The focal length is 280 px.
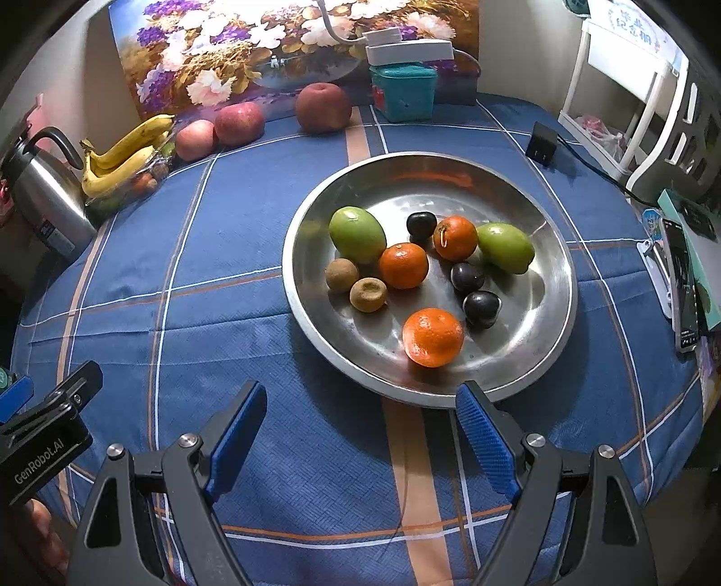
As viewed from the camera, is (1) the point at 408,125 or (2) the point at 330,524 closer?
(2) the point at 330,524

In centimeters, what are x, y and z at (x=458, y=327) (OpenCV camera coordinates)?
(6.2, 1.1, 16.7)

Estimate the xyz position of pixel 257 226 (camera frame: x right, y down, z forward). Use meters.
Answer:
(-0.102, -0.083, 0.256)

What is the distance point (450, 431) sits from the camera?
0.166 metres

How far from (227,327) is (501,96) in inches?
25.03

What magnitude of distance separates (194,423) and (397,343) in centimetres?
17.3

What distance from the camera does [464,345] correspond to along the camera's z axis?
0.629 feet

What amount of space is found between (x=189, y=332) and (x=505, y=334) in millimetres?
265

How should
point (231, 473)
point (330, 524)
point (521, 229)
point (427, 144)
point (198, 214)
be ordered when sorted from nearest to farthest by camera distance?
point (231, 473) < point (330, 524) < point (521, 229) < point (198, 214) < point (427, 144)

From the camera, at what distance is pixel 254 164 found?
1.003 ft

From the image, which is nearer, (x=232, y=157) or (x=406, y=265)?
(x=406, y=265)

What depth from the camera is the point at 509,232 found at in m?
0.189

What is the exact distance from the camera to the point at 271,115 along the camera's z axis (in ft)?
1.176

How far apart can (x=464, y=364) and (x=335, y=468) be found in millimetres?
115

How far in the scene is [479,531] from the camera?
13.0 cm

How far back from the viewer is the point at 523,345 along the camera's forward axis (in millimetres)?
180

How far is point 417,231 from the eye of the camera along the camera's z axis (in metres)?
0.223

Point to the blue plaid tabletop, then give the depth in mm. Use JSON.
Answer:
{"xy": [225, 253], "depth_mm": 246}
